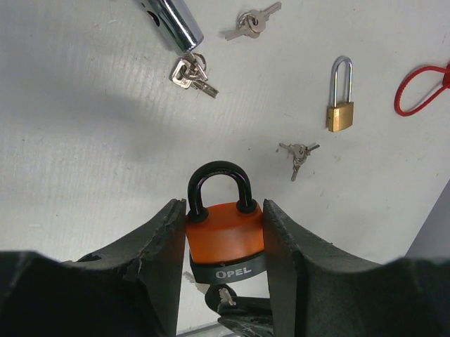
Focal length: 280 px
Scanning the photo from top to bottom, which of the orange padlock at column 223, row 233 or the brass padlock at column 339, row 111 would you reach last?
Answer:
the orange padlock
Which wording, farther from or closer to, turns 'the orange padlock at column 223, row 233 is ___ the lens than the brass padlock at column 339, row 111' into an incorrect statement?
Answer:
farther from
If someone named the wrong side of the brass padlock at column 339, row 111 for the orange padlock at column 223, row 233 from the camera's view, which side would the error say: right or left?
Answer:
right
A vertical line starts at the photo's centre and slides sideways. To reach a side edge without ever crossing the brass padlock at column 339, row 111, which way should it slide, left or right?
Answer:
left
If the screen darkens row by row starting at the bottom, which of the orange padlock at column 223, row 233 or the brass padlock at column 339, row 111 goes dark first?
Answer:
the orange padlock
